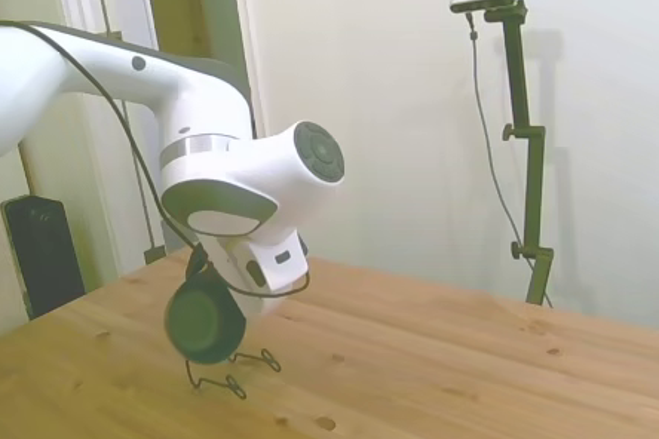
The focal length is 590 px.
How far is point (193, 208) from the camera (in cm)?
53.4
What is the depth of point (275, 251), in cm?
65.6
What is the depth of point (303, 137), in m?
0.555
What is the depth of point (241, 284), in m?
0.705
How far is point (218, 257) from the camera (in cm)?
72.2
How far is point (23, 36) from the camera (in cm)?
45.8
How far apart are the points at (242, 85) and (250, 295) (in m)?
0.255
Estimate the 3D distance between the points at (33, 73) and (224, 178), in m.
0.179
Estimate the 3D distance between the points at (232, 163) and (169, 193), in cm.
6.3
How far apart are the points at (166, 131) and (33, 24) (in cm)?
15.0
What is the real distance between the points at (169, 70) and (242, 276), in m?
0.265
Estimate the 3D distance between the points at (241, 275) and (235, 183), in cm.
20.0
